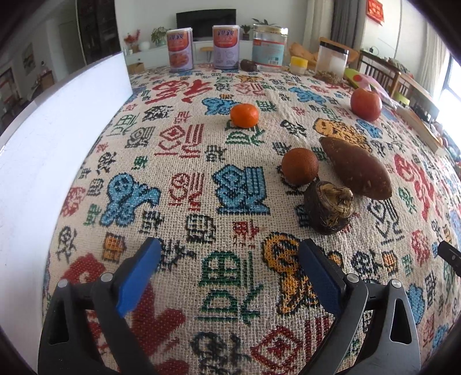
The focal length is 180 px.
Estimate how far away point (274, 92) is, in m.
0.265
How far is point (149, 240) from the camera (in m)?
0.102
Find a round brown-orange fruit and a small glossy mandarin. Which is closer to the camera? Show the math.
Round brown-orange fruit: pixel (299, 165), depth ≈ 13.1 cm
Small glossy mandarin: pixel (244, 115), depth ≈ 18.3 cm
Compare the depths: 13.1 < 18.3
Closer to the camera: round brown-orange fruit
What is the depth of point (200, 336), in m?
0.078
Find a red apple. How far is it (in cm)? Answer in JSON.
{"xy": [365, 103], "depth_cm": 21.7}
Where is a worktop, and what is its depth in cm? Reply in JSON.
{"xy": [184, 184], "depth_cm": 14.7}
